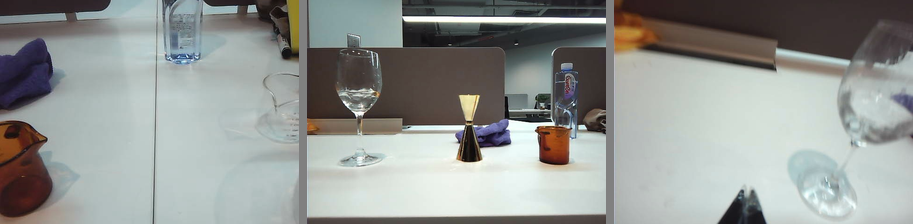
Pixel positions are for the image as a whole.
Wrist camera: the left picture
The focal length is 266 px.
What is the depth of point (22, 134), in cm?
23.5
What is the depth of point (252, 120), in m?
0.319
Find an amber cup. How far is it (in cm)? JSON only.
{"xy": [13, 168], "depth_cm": 19.8}
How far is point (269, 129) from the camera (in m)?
0.304
